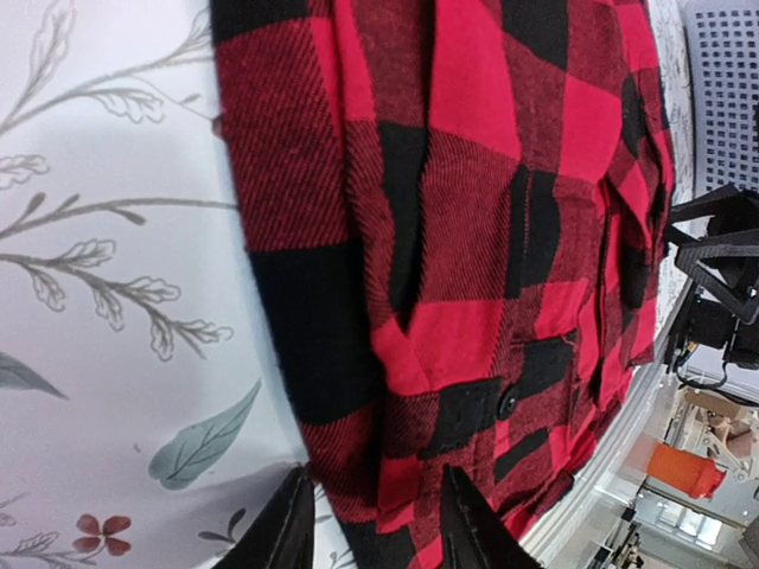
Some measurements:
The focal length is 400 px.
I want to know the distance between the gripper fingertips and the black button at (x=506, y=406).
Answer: 0.050 meters
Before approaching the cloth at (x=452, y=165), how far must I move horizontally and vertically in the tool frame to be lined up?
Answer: right 0.016 meters, then up 0.073 meters
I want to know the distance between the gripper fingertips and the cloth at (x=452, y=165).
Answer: 0.079 meters
